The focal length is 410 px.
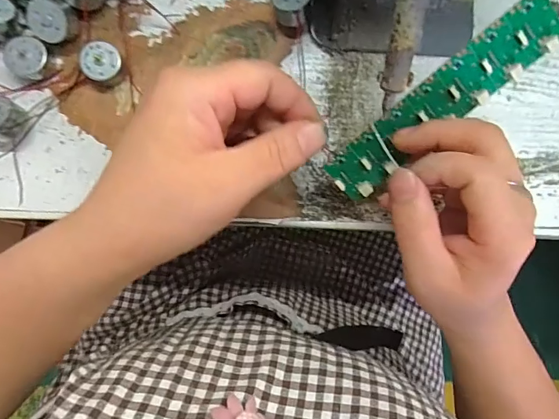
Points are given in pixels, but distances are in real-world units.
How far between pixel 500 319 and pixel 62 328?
0.232 m

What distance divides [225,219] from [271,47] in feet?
0.469

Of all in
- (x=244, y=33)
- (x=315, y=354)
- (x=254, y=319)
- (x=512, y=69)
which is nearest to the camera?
(x=512, y=69)

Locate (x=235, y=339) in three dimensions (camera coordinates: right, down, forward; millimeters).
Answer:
(-27, 81, 255)

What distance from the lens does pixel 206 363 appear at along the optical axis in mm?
232

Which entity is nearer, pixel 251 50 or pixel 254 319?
pixel 251 50

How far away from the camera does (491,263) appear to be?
18.9 centimetres

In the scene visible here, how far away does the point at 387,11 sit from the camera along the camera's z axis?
0.273 m

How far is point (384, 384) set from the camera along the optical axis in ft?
0.767

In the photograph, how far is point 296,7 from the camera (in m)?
0.254

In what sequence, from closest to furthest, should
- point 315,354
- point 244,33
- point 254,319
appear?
point 315,354 → point 244,33 → point 254,319

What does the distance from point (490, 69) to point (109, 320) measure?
0.374m

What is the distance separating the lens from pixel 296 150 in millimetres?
191

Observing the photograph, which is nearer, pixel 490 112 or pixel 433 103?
pixel 433 103

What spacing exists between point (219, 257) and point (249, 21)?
0.768 feet

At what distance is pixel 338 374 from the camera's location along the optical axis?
0.235m

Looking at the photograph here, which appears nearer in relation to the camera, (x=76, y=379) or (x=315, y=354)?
(x=76, y=379)

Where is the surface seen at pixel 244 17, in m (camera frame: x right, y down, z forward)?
(-0.022, -0.124, 0.272)

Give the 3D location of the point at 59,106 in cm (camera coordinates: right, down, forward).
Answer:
(-13.5, -6.3, 26.8)

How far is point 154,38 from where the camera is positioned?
10.66 inches

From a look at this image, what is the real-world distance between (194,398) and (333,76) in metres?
0.210

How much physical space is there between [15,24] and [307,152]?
0.202 metres

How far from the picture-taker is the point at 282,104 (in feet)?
0.629
